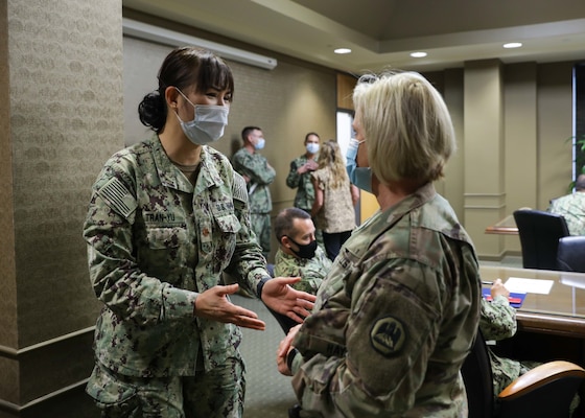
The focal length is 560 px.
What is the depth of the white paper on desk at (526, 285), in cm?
247.9
